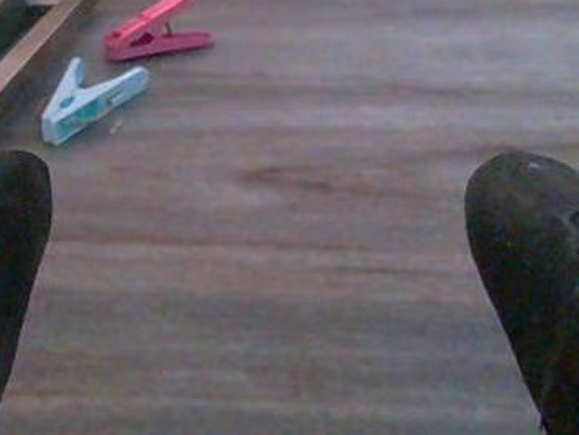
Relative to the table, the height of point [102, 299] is 0.0 centimetres.
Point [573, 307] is 8.2 centimetres above the table.
